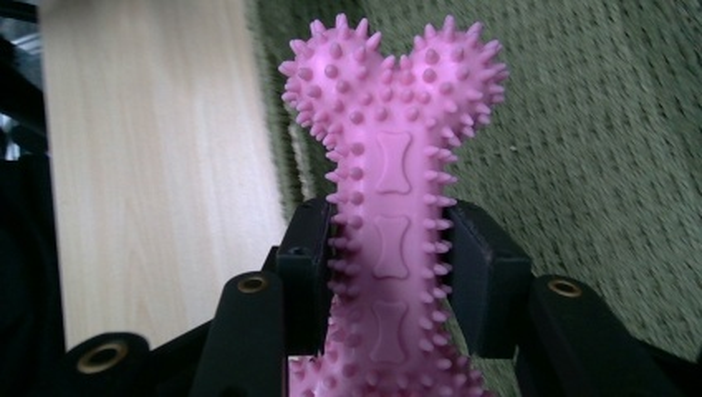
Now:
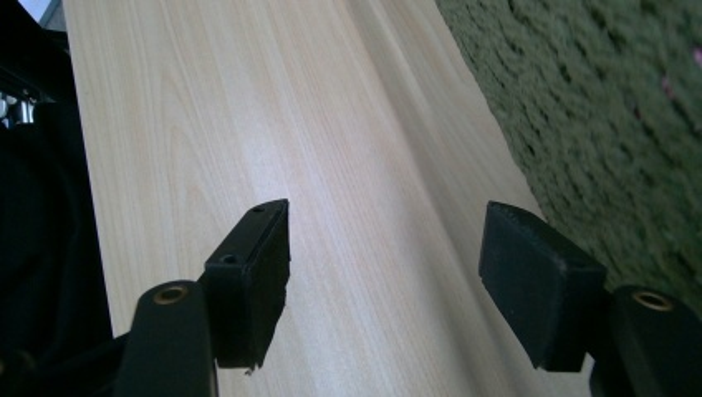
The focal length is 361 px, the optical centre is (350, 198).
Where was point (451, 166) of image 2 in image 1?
hidden
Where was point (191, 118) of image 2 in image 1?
[145, 247]
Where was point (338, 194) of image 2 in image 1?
hidden
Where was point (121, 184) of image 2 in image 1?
[87, 289]
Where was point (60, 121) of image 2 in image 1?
[38, 181]
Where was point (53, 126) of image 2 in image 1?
[32, 185]
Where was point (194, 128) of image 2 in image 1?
[147, 256]
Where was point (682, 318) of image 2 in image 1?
on the gripper
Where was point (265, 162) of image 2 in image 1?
[197, 297]
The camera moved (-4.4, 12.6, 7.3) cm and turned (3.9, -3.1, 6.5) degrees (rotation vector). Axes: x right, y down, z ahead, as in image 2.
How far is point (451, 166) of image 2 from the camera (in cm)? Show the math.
Same point in image 1: hidden, so can't triangulate
Estimated depth ≈ 17.3 cm
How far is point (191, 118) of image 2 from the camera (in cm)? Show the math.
Same point in image 1: (145, 247)
Lens distortion: small
Without the rotation = (145, 247) rotated by (-3.9, 3.1, -6.5) degrees = (176, 292)
Parallax in y = 292 - 118 = 174 px
Pixels from centre = 292 - 198 = 94 px
Depth = (focal length * move down - pixels from centre * move ahead) / parallax = (361 * 12.6 - 94 * 7.3) / 174 = (4548.6 - 686.2) / 174 = 3862.4 / 174 = 22.2 cm
